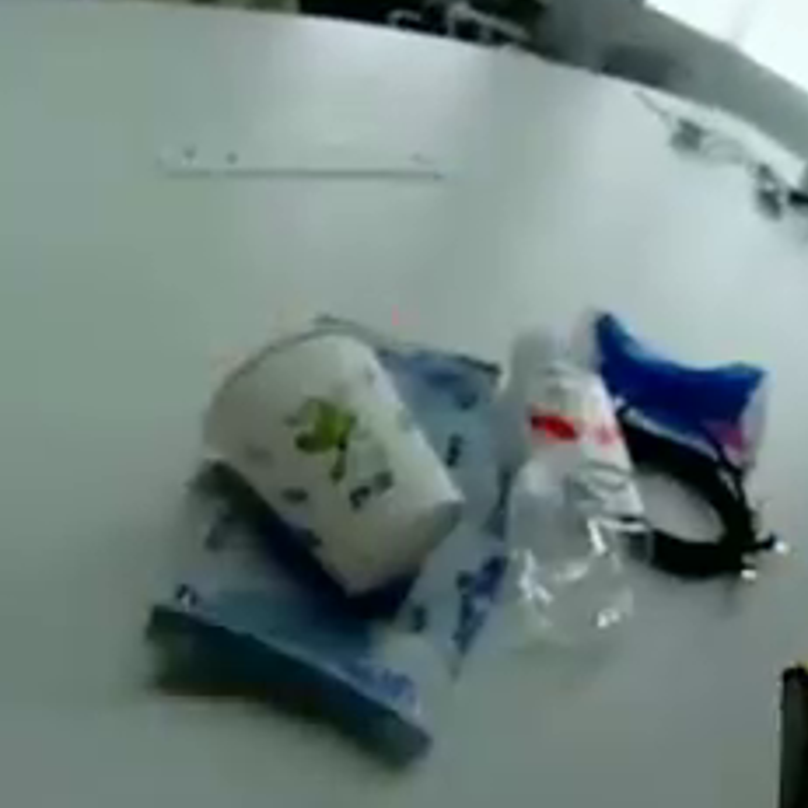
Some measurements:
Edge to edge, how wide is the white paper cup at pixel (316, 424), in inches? 2.3 inches
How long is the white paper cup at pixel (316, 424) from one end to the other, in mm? 91 millimetres
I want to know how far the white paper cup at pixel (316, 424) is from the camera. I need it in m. 0.252 metres
